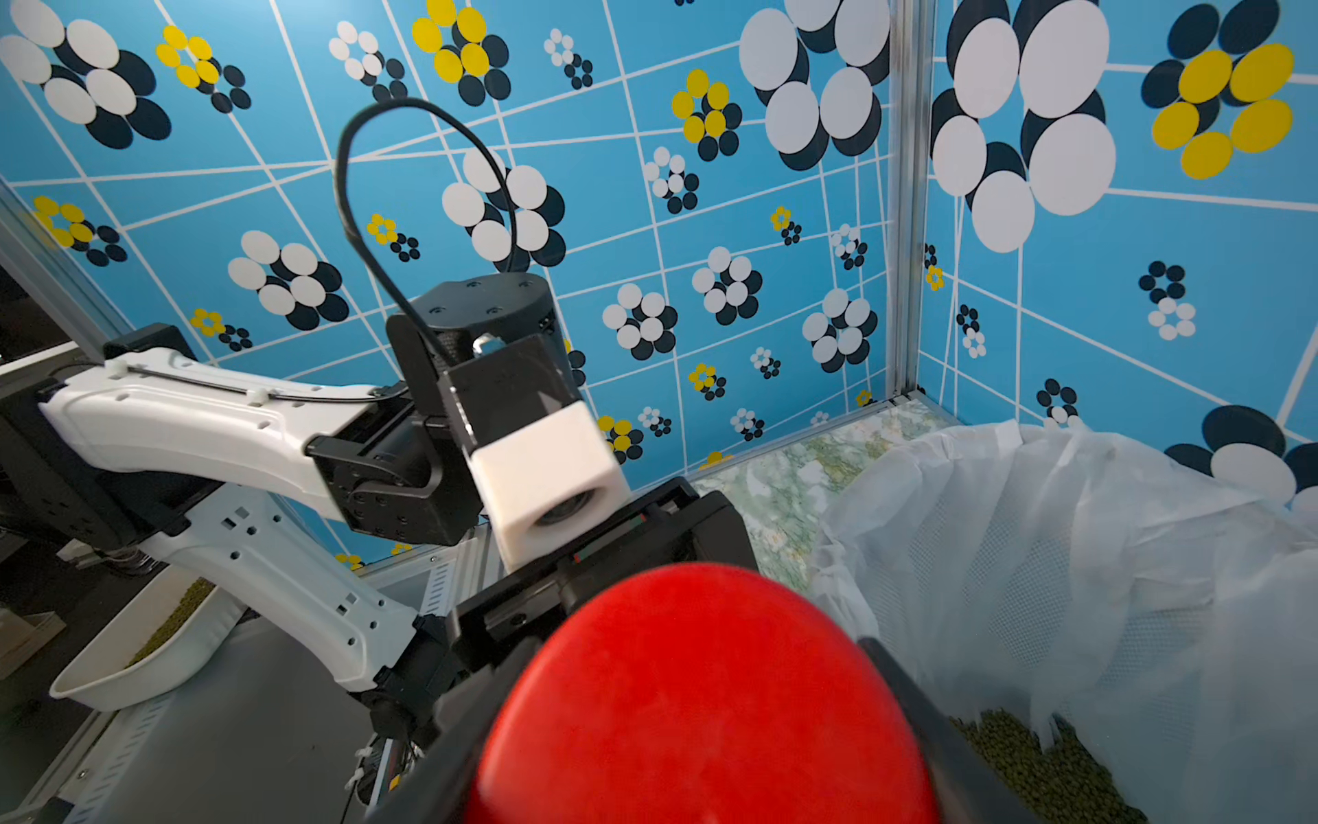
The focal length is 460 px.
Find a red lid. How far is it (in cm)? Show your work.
Pixel: (697, 705)
Edge pixels: (511, 693), (890, 693)
Apparent size = 890 − 511 = 379 px
True size ≈ 5.7 cm
Depth = focal length × true size ÷ apparent size = 460 × 5.7 ÷ 379 = 6.9 cm
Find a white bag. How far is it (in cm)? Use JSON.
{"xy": [1059, 573], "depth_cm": 32.5}
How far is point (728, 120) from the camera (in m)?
0.59
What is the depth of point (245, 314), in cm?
54.7
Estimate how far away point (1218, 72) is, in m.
0.35
